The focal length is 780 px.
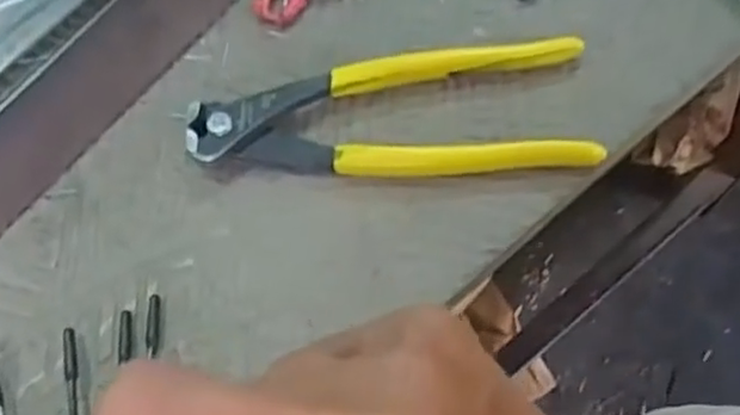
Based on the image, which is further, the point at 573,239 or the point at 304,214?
the point at 573,239

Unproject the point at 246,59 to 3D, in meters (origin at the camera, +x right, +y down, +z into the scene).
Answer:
(-0.055, -0.067, 0.348)

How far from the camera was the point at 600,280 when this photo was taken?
3.221ft

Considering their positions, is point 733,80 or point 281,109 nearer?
point 281,109

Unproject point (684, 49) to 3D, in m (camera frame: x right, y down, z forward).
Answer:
(0.134, -0.067, 0.330)

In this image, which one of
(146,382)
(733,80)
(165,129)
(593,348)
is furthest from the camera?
(593,348)

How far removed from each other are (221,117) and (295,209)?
0.048 metres

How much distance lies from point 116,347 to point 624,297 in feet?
3.120

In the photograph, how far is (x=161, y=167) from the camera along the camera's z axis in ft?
1.071

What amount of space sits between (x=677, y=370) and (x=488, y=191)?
35.48 inches

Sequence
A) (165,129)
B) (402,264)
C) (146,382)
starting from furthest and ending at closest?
(165,129) → (402,264) → (146,382)

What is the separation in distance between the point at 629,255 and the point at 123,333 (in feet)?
2.712

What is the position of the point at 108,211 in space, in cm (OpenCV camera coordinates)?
(-10.8, 0.2, 31.9)

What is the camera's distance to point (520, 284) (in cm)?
114.1

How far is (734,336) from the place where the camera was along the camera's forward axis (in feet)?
3.600

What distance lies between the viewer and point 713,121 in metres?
1.014

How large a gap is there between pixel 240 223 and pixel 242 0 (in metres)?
0.113

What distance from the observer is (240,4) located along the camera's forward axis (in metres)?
0.359

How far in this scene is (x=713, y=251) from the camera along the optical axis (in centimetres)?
116.8

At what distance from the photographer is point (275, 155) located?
0.320 meters

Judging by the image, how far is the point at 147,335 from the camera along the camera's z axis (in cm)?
29.4

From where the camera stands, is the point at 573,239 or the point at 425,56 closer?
the point at 425,56
